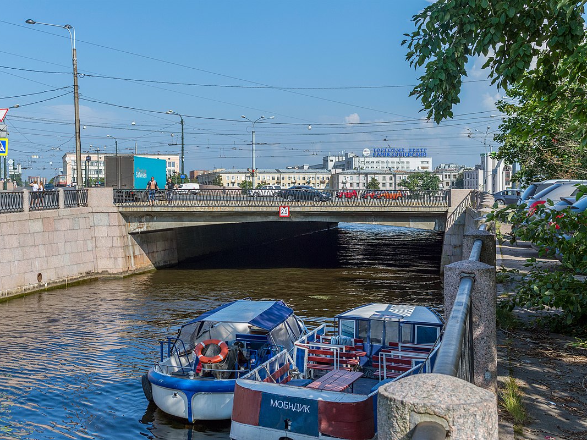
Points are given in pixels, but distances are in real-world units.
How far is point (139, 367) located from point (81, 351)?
8.66 ft

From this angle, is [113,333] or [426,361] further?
[113,333]

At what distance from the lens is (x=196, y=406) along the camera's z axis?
41.0ft

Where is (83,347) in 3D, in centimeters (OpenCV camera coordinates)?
(-646, 393, 1827)

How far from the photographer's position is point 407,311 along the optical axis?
44.9 ft

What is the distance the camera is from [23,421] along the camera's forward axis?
12605 mm

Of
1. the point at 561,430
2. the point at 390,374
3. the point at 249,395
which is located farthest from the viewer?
the point at 390,374

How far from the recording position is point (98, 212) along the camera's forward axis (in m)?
32.7

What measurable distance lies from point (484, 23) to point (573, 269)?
12.2 ft

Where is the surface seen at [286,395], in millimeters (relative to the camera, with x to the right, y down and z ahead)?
(-107, 2884, 9652)

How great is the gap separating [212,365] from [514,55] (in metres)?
9.11

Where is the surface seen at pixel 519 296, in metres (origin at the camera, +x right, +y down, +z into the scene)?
(3.16, 1.07, 8.16)

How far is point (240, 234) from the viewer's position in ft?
164

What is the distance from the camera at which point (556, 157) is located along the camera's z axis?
32970mm

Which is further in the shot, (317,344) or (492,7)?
(317,344)

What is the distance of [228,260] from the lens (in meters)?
40.8

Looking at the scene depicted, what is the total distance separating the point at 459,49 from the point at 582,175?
26435 millimetres

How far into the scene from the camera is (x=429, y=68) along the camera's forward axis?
22.5ft

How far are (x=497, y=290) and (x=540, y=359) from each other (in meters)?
4.26

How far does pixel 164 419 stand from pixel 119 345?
630cm

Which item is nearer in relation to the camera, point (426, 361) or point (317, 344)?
point (426, 361)

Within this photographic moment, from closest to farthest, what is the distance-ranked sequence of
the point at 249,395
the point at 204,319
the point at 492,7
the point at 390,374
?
the point at 492,7 → the point at 249,395 → the point at 390,374 → the point at 204,319

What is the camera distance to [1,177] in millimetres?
66200
